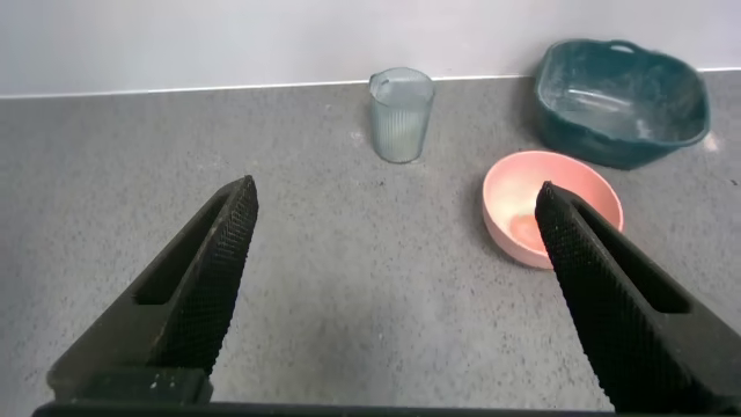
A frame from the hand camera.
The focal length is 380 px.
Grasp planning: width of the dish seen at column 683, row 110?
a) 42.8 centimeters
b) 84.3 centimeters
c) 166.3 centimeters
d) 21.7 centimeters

d) 21.7 centimeters

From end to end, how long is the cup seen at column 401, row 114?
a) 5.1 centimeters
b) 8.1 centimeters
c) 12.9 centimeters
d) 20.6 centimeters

c) 12.9 centimeters

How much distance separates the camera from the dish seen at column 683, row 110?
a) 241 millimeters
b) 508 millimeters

b) 508 millimeters

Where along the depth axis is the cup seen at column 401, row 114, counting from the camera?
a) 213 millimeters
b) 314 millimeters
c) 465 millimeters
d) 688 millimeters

c) 465 millimeters

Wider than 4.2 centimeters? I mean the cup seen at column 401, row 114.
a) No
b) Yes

b) Yes

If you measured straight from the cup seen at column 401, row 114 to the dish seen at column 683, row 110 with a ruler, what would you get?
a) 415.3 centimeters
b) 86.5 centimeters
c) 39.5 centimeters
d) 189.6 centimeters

c) 39.5 centimeters

